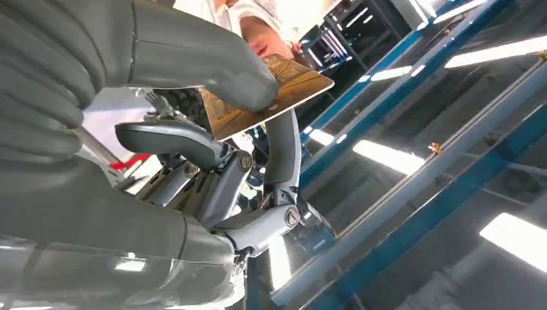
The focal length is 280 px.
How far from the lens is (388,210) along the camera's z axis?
7.761ft

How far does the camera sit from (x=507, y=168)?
2.025 m

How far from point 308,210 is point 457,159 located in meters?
1.307

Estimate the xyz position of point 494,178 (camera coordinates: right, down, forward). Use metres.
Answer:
(1.635, 0.159, 2.050)

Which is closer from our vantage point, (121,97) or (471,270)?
(471,270)

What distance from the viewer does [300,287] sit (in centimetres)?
242.1

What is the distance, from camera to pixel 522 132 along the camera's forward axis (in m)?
1.990

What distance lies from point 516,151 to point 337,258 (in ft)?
5.188

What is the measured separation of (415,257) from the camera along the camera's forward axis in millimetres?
2092

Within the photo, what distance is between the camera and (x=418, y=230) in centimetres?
210.7

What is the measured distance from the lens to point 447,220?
2.094 meters

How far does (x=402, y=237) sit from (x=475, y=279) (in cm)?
50.0

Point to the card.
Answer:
(284, 90)

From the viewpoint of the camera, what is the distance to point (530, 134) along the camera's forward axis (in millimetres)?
1998

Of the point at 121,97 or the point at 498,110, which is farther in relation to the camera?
the point at 121,97

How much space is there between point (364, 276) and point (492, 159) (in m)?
1.283

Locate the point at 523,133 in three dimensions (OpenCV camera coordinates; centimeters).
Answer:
(179.9, -17.2, 199.2)
